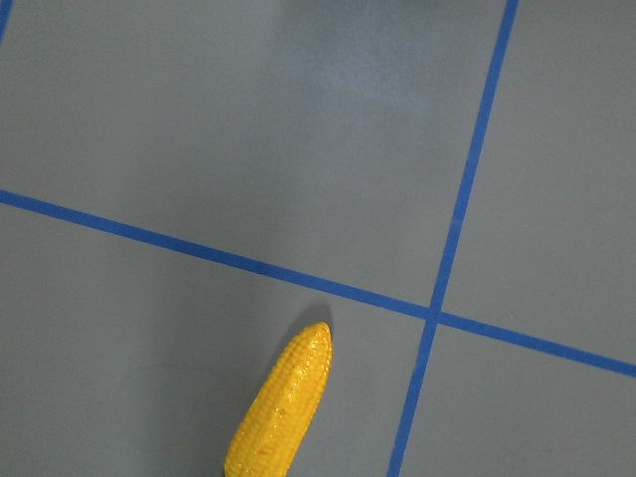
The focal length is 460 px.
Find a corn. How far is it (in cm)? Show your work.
Location: (268, 437)
Edge pixels: (259, 392), (312, 416)
Apparent size = √((312 − 259)² + (416 − 392)²) = 58 px
Actual size ≈ 4.3 cm
Depth = focal length × actual size / apparent size = 460 × 4.3 / 58 = 34.1 cm
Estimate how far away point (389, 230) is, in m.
0.381
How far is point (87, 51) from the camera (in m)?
0.373
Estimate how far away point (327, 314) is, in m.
0.376
